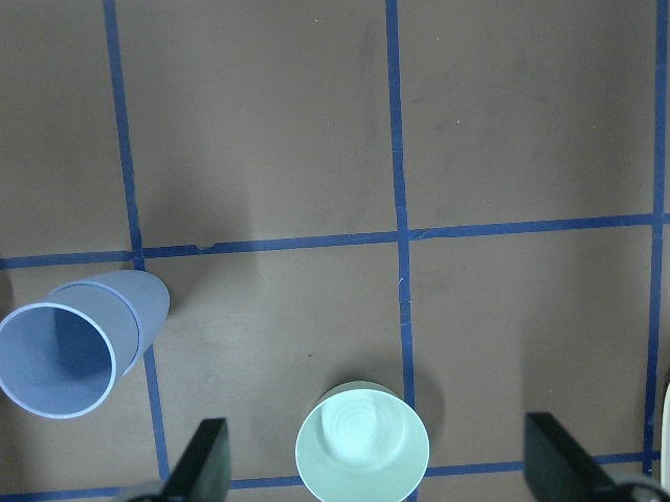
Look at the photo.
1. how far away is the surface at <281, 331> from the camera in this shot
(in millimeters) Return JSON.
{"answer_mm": 458}
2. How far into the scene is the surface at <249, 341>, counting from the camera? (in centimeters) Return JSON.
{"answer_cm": 45.9}
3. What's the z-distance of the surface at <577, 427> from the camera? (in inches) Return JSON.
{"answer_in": 18.7}
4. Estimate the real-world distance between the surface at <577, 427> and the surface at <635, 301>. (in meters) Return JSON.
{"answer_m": 0.135}
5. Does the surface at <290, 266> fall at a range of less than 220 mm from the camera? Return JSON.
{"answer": false}
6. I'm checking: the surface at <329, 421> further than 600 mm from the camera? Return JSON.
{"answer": false}
